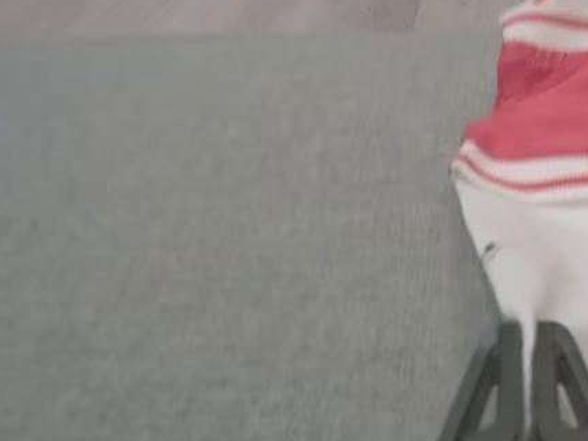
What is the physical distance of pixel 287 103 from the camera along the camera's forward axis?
0.253m

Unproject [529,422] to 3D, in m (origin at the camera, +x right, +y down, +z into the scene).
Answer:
(0.027, 0.024, 0.077)

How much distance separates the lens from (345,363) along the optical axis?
5.77 inches

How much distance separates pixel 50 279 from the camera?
195 mm

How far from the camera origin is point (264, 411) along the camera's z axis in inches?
5.60

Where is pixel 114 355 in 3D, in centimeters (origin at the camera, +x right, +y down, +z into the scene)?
(-3.8, 3.0, 16.7)

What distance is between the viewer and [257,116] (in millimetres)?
249

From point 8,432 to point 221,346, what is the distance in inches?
1.72

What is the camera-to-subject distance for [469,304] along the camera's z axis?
0.494 feet

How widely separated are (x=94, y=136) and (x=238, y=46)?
8.5cm

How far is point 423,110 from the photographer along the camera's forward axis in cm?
23.1

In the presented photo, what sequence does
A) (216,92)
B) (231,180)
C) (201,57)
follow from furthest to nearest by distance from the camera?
(201,57), (216,92), (231,180)

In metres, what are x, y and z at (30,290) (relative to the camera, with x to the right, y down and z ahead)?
(-0.063, 0.018, 0.194)

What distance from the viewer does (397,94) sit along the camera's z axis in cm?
24.4

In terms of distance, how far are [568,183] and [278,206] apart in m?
0.080

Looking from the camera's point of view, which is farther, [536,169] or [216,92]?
[216,92]

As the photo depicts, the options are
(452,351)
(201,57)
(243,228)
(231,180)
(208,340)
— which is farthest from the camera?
(201,57)

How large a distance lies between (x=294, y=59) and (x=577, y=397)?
23.1 centimetres

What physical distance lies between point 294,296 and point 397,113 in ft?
0.299

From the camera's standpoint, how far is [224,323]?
0.544 feet

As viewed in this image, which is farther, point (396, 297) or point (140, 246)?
point (140, 246)

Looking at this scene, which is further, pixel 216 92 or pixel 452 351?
pixel 216 92

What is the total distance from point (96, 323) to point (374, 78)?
0.443 ft
